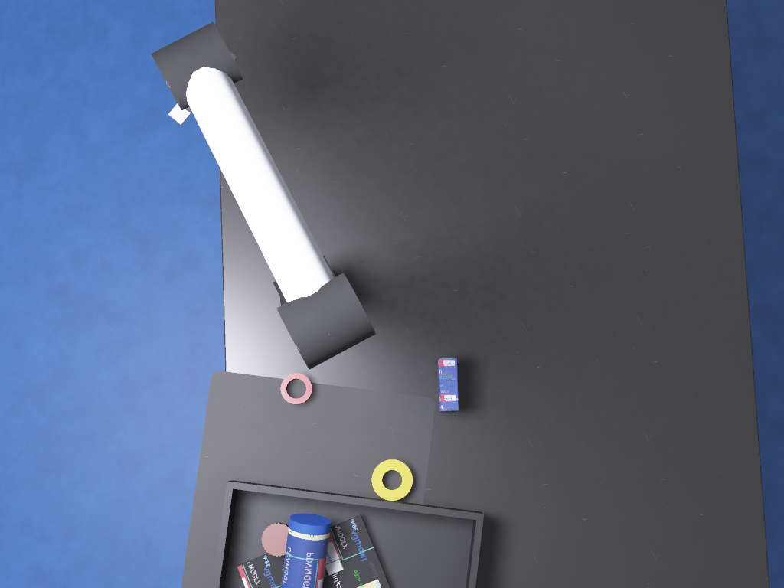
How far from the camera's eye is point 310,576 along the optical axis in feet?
6.782

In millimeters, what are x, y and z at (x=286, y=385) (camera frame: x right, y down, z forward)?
(-168, 146, 2173)

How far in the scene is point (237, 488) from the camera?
2.099 m

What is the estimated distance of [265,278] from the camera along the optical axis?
221.3 centimetres

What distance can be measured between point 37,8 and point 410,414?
1537 millimetres

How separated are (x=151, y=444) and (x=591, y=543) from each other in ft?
3.984

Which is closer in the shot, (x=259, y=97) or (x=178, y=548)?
(x=259, y=97)

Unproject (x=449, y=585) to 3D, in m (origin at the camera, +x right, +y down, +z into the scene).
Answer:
(0.092, 0.461, 2.151)

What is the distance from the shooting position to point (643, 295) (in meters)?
2.207

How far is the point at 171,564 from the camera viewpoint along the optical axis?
117.81 inches

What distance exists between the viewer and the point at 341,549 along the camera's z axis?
213.9 cm

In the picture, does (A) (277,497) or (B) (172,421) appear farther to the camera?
(B) (172,421)

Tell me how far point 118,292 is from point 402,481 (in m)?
1.148

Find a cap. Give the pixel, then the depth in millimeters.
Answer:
(276, 539), 2124 millimeters

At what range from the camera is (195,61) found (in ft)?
5.635

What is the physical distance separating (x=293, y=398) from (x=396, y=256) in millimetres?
285

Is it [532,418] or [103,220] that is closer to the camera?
[532,418]

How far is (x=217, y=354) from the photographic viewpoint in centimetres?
304.6
